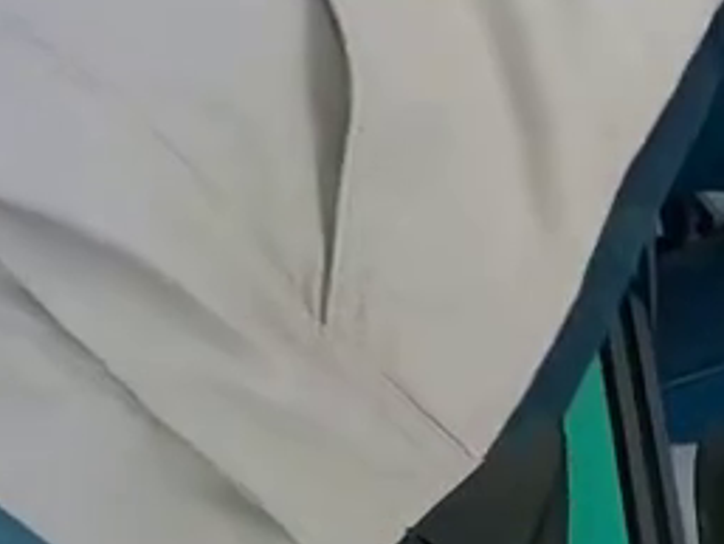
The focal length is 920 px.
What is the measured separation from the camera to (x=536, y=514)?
0.076m

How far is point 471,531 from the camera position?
74mm

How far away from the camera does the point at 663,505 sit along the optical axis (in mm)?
335

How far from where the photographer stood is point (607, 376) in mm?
346

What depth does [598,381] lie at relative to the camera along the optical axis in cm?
34.1

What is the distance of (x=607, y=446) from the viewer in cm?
33.5
